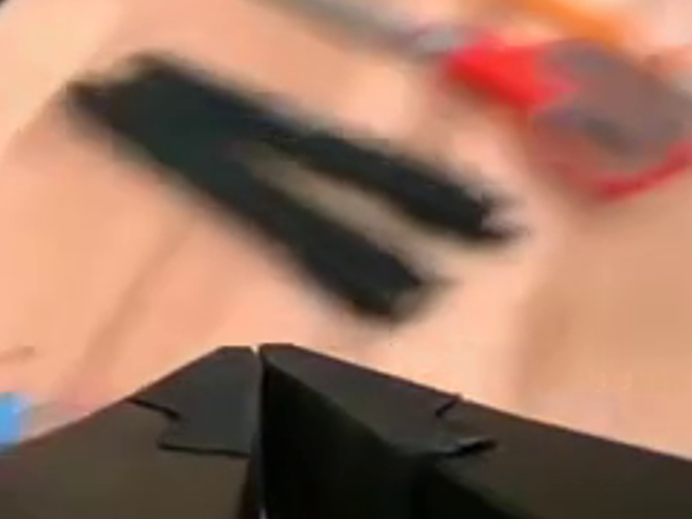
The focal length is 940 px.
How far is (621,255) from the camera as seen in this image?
0.335 metres

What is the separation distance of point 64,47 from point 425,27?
14.3cm

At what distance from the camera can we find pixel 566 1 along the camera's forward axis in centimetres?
40.9

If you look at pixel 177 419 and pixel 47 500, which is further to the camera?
pixel 177 419

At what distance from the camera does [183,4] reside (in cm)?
36.7

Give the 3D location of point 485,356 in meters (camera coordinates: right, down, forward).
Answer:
(0.040, 0.029, 0.299)

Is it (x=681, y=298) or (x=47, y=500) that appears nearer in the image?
(x=47, y=500)

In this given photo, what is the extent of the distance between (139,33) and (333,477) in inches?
11.84

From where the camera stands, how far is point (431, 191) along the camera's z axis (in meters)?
0.323

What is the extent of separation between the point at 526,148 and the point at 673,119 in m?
0.058

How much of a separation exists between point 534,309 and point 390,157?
6.9 cm

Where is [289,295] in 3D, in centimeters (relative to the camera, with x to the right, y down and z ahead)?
(-1.9, 1.1, 29.5)

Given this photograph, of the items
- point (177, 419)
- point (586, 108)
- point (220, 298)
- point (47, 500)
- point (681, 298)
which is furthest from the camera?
point (586, 108)

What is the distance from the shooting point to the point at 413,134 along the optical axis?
0.350 meters

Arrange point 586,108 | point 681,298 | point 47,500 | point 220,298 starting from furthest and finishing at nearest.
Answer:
point 586,108
point 681,298
point 220,298
point 47,500

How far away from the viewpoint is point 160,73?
13.02 inches

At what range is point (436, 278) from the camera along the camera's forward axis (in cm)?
30.9

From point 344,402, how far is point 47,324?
207mm

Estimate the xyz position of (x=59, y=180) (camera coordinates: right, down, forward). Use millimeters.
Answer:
(-96, -26, 302)

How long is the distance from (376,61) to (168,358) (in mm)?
157

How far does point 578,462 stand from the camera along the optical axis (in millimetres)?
68

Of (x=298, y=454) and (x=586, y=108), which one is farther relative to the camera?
(x=586, y=108)

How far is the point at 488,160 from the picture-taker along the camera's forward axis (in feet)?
1.146
